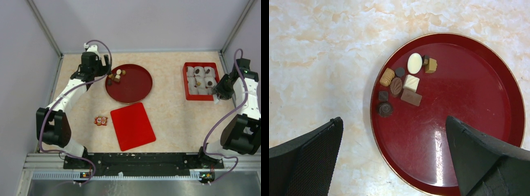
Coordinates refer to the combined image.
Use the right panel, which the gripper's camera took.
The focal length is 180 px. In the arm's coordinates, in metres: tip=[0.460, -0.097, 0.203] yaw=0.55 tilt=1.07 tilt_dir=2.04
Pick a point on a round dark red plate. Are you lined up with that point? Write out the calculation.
Round dark red plate: at (463, 102)
Where the gripper would land if lowered straight down: (379, 127)
Error right in the picture: about 0.168 m
Error up in the picture: about 0.052 m
Picture right, in the arm's axes = (cos(yaw), sin(yaw)) = (cos(0.55), sin(0.55)) = (0.853, 0.523)
Picture up, in the arm's axes = (-sin(yaw), cos(yaw)) = (-0.523, 0.853)
Move = error right * picture right + error up * picture up = 0.168 * (0.853, 0.523) + 0.052 * (-0.523, 0.853) = (0.116, 0.132) m
Target = tip + move = (0.460, -0.097) + (0.116, 0.132) = (0.576, 0.035) m
Distance to move = sqrt(0.116^2 + 0.132^2) = 0.176 m
Lined up (within 0.02 m)? 0.176 >= 0.02, so no
